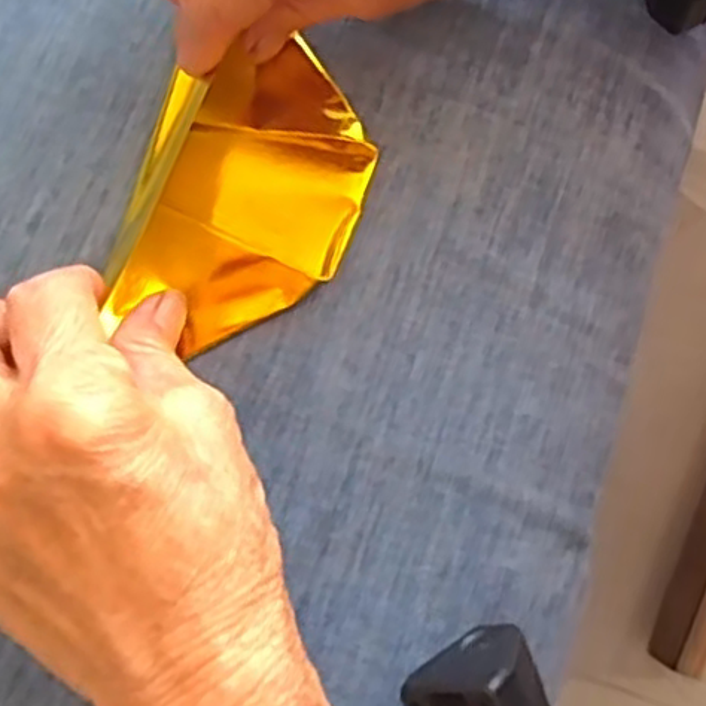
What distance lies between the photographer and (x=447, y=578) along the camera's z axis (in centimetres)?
28.0

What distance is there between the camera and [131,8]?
0.31m

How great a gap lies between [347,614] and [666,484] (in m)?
0.46

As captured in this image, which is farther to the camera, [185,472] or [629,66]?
[629,66]

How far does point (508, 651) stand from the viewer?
253 mm

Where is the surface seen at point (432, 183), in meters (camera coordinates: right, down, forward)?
(0.027, -0.056, 0.281)

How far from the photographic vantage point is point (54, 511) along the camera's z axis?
8.63 inches

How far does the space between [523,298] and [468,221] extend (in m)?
0.03

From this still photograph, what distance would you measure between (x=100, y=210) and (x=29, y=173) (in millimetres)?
27

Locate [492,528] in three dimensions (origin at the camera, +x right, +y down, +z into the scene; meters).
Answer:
(0.045, 0.053, 0.282)

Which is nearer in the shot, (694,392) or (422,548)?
(422,548)

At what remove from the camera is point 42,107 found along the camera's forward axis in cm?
30.6

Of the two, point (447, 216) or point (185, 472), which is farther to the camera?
point (447, 216)

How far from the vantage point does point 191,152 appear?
29.9 centimetres

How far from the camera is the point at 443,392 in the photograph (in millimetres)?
278

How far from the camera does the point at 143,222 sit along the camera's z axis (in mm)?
297

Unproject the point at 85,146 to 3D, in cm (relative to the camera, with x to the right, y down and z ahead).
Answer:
(-9.0, -7.2, 30.5)

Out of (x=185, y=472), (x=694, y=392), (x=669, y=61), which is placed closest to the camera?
(x=185, y=472)

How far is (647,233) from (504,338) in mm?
69

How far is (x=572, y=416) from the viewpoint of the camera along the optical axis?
29.0cm

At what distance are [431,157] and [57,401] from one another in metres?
0.14

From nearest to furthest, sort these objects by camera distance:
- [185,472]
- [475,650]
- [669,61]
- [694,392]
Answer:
[185,472], [475,650], [669,61], [694,392]
